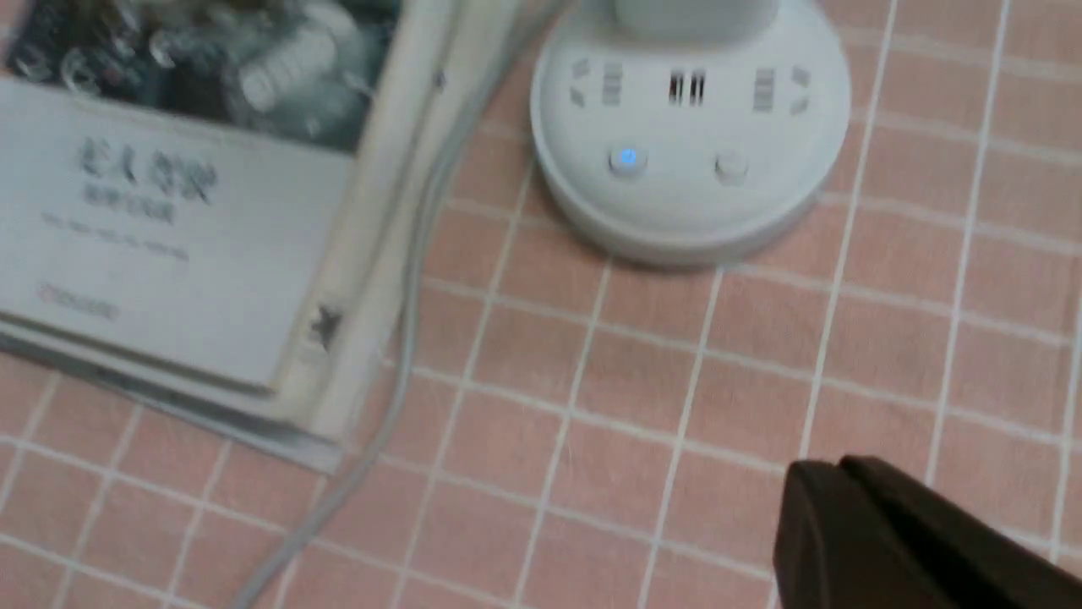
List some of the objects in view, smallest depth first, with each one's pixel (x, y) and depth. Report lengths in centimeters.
white round electronic device: [667, 153]; 31.8 cm
book: [207, 213]; 32.5 cm

